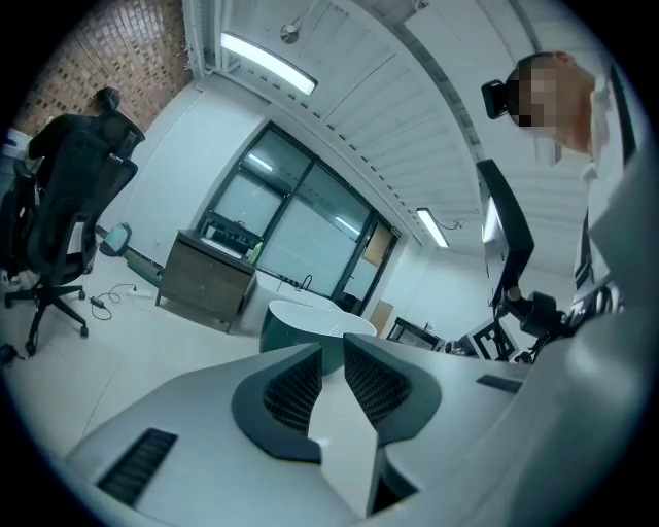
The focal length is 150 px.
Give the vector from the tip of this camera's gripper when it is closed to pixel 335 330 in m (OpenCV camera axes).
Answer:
(0.034, 0.769, 1.607)

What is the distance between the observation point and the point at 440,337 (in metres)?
2.572

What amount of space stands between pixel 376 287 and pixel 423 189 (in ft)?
7.374

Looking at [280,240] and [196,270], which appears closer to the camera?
[196,270]

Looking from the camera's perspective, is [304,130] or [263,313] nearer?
[263,313]

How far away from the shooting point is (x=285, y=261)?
2.478 m

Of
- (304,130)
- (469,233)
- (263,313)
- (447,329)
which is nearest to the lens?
(263,313)

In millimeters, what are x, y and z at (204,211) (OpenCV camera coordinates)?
(-1689, -654, 1677)

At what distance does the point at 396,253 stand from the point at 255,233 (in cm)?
294.0

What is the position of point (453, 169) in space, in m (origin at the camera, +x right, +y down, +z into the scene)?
(1.552, -1.165, 1.505)

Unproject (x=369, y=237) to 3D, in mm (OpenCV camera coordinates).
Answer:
(783, -488, 3162)

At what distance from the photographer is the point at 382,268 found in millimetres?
3515

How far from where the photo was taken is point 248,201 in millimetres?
2011

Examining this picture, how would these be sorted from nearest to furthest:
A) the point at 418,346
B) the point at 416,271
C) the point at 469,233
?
the point at 469,233, the point at 418,346, the point at 416,271

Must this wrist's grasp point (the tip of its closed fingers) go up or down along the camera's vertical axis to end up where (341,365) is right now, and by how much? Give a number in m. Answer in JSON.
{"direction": "down", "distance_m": 1.088}

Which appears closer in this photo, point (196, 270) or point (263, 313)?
point (196, 270)

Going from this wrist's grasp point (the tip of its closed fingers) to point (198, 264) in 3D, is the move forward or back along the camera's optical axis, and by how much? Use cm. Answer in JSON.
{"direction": "forward", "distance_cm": 98.5}

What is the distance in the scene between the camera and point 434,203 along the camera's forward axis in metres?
2.346

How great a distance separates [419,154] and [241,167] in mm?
2403

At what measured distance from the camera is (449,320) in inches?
101.13

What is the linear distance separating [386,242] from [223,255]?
3199 millimetres

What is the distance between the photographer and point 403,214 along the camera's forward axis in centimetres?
298.7

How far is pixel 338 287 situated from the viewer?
3.035 m

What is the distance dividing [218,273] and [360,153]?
2.549 meters

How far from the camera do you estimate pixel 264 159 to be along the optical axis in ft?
6.565

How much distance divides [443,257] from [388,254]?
132.0 centimetres

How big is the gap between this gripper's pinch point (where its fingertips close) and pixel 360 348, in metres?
0.023
